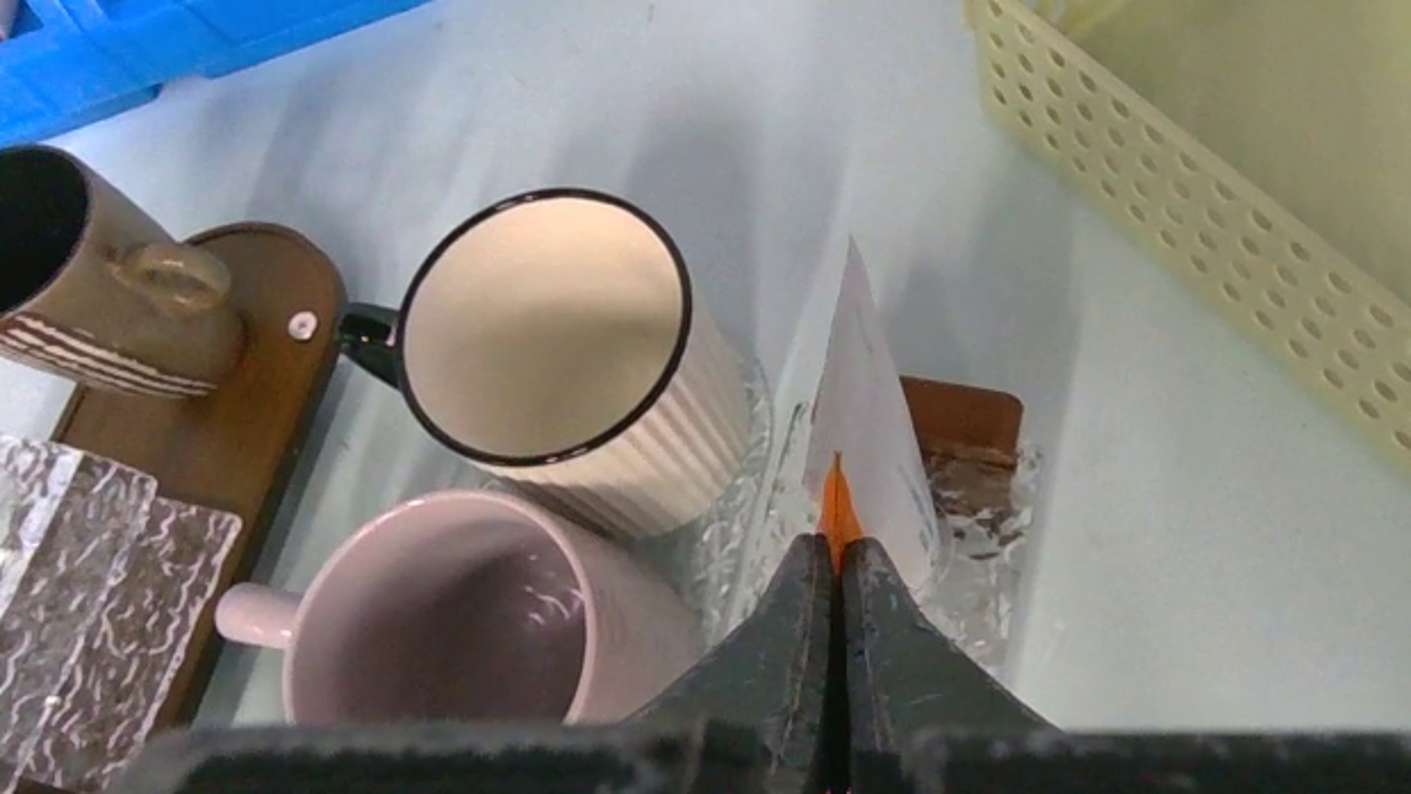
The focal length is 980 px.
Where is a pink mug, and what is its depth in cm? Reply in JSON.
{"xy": [474, 617], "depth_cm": 32.5}
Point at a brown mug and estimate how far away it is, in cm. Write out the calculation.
Location: (5, 224)
Edge pixels: (43, 368), (109, 186)
Size in pixels = √((109 - 43)² + (368 - 186)²) = 194 px
True size ≈ 6.2 cm
Depth = focal length × true size / size in pixels = 980 × 6.2 / 194 = 31.3 cm
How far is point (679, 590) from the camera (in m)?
0.342
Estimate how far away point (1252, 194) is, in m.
0.282
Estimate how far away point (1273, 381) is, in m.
0.343
